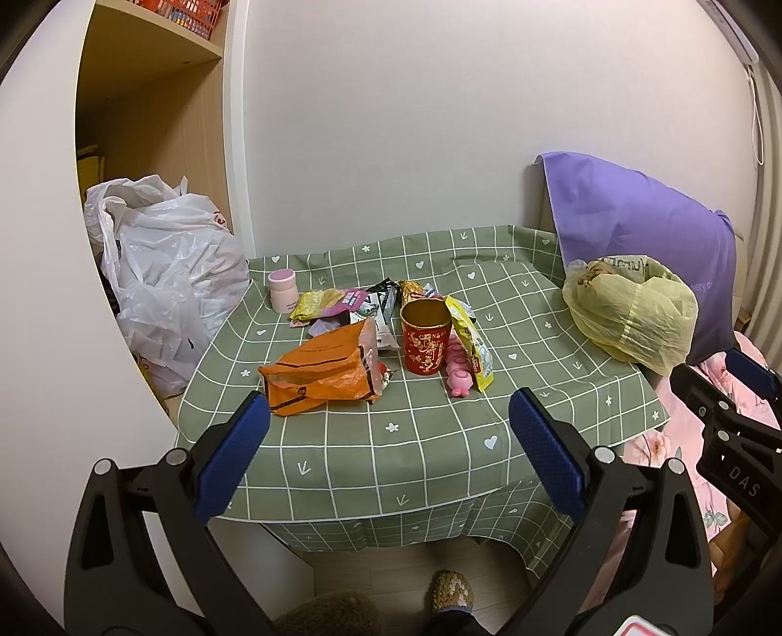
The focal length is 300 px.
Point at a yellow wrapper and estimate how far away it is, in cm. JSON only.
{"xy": [471, 345], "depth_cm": 33.3}
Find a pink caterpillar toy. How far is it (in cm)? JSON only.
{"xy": [459, 374], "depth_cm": 34.8}
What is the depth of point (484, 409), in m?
0.32
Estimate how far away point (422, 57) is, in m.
0.39
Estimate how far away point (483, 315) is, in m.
0.49
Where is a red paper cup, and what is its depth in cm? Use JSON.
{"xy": [426, 337], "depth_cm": 34.2}
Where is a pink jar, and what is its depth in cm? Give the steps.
Pixel: (282, 290)
Endpoints: (280, 269), (286, 313)
Apparent size = √((286 − 280)² + (313 − 269)²) = 44 px
Actual size ≈ 7.7 cm
Distance = focal length × actual size / apparent size = 300 × 7.7 / 44 = 52.5 cm
